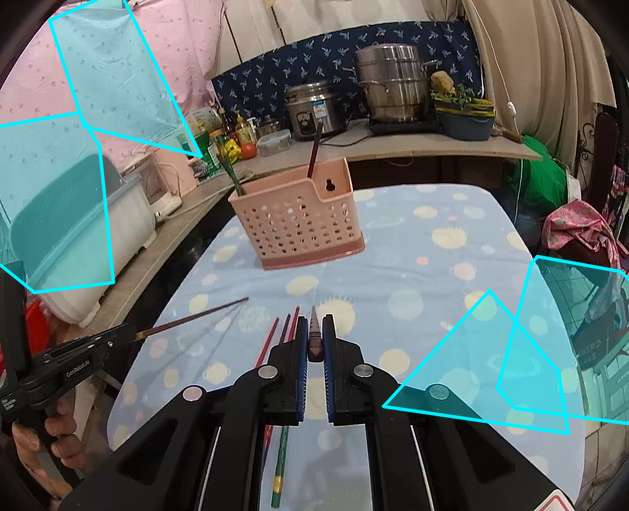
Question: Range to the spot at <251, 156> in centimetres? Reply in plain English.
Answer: The spot at <251, 156> is at a depth of 100.5 cm.

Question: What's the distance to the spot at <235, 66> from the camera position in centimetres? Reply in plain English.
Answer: Looking through the camera, the spot at <235, 66> is about 96.8 cm away.

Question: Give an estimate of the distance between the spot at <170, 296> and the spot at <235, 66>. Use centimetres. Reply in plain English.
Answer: The real-world distance between the spot at <170, 296> and the spot at <235, 66> is approximately 124.2 cm.

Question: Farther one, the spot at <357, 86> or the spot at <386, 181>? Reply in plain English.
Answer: Between the spot at <357, 86> and the spot at <386, 181>, the greater distance from the camera belongs to the spot at <357, 86>.

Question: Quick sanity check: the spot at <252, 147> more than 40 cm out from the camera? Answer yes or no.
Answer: yes

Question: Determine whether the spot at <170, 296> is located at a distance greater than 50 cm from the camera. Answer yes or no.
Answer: yes

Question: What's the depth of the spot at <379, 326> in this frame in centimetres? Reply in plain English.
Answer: Seen from the camera, the spot at <379, 326> lies at a depth of 28.8 cm.

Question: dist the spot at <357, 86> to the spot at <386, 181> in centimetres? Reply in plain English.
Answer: A string stretched from the spot at <357, 86> to the spot at <386, 181> would measure 62.9 cm.

